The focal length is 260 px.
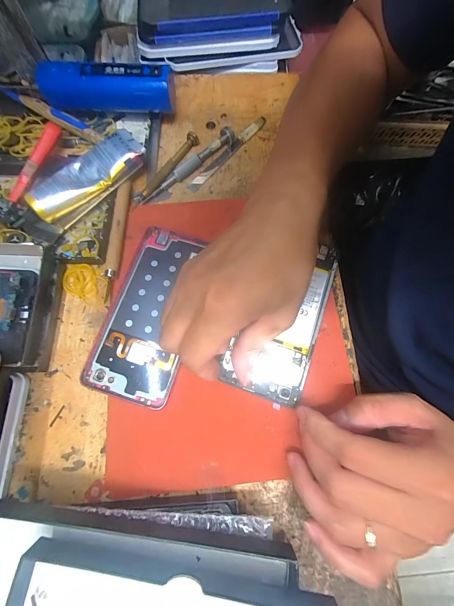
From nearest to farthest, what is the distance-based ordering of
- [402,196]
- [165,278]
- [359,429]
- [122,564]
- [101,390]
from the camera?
[122,564] → [359,429] → [101,390] → [165,278] → [402,196]

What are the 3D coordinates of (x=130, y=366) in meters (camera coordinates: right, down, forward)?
(-0.081, 0.053, 0.223)

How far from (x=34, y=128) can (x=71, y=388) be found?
0.277m

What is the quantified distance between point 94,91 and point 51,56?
1.129 ft

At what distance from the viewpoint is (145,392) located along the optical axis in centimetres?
21.8

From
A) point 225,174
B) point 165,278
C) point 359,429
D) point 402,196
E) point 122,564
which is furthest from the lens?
point 402,196

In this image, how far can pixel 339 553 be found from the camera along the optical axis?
162mm

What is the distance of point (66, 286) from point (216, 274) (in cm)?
16.5

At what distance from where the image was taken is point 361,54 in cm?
22.8

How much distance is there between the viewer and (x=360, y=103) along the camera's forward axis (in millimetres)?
237

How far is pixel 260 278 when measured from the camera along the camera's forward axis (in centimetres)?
15.7

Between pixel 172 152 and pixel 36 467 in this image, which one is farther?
pixel 172 152

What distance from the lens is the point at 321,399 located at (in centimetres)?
21.9

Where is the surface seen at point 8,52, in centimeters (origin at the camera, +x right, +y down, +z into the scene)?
(-21.9, -25.2, 26.6)

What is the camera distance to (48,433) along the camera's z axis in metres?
0.212

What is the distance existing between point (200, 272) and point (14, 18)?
0.320 metres

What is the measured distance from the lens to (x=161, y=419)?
21.0 cm

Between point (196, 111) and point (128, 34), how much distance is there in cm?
29.7

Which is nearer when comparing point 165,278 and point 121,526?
point 121,526

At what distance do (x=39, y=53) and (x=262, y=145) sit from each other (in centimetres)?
25.5

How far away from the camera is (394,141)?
0.507m

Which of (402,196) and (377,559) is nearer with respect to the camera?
(377,559)

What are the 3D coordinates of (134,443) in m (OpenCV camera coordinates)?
(-0.073, 0.110, 0.207)
